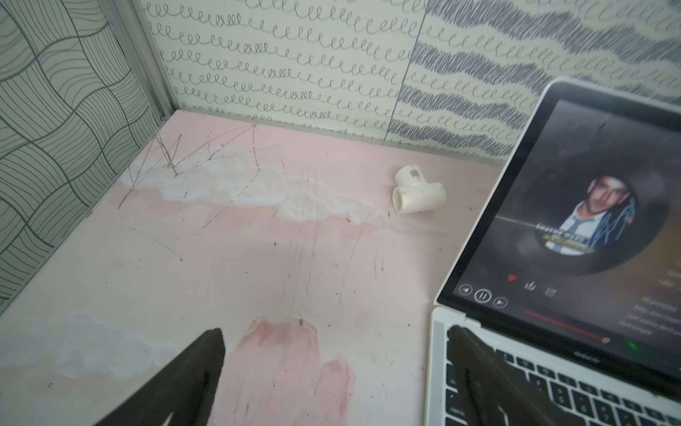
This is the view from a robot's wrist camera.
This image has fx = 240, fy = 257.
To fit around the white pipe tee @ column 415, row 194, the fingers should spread 6.5 centimeters.
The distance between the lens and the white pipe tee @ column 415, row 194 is 30.4 centimeters.
